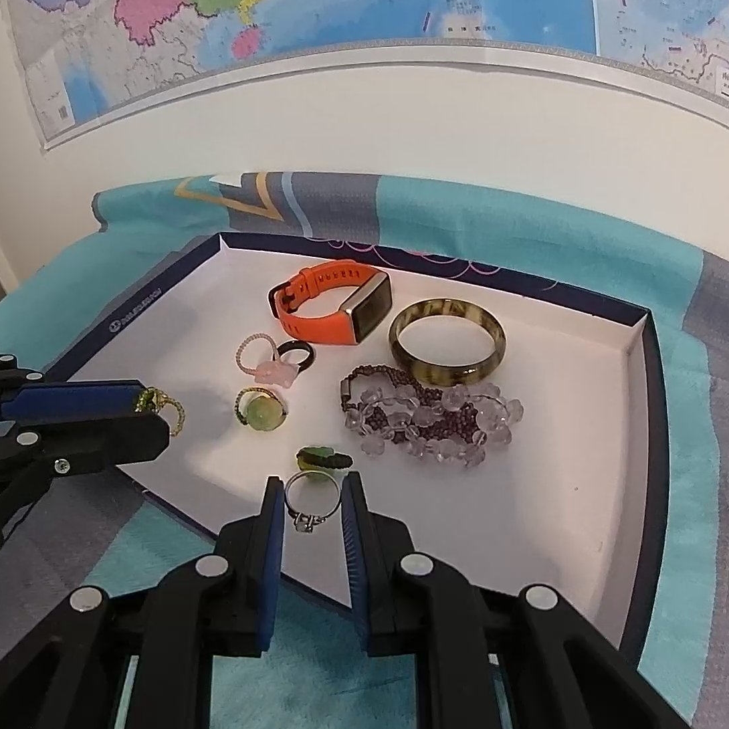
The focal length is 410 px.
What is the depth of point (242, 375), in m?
0.217
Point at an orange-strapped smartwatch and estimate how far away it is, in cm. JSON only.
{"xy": [364, 309], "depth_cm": 20.8}
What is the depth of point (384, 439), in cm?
17.2
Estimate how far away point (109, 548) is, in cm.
15.8
